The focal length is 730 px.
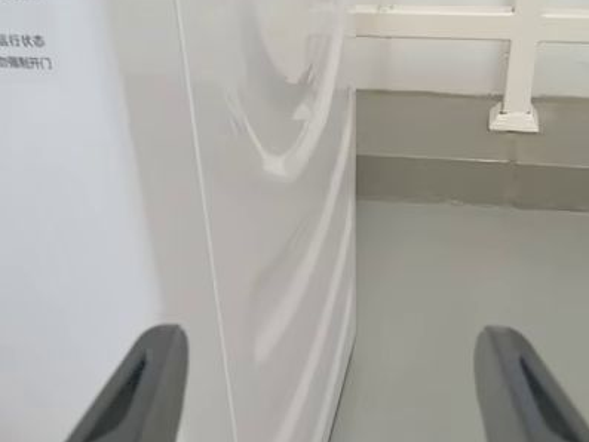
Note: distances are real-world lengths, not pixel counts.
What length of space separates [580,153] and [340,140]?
1.997 feet

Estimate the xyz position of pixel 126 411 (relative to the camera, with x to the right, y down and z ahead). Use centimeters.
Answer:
(-2.1, 2.4, 9.0)

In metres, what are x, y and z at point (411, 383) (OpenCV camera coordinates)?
(0.130, 0.183, 0.804)

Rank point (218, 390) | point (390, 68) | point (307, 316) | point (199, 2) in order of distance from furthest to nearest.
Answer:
1. point (390, 68)
2. point (307, 316)
3. point (218, 390)
4. point (199, 2)

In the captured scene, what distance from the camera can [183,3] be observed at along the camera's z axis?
279 mm

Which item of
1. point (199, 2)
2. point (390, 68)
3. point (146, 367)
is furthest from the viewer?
point (390, 68)

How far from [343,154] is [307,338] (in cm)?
20.1

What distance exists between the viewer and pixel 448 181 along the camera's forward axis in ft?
3.76

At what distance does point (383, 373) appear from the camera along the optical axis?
0.82m

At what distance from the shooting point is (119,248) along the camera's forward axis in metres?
0.27

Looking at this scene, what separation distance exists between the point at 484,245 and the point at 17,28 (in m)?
0.90

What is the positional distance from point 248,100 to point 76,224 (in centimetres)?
13.4

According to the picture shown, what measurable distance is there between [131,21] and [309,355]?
1.244ft

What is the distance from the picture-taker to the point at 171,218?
0.927 ft

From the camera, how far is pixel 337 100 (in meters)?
0.63

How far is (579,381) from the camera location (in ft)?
2.62

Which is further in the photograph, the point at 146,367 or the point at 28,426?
the point at 28,426

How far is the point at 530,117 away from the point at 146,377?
1180 millimetres

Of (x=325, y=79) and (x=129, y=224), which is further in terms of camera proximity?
(x=325, y=79)

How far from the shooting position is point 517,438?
87mm

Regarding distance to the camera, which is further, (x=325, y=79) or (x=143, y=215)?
(x=325, y=79)

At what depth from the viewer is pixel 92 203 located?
0.26 meters

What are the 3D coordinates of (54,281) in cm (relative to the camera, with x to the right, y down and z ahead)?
(-9.3, 2.3, 28.0)
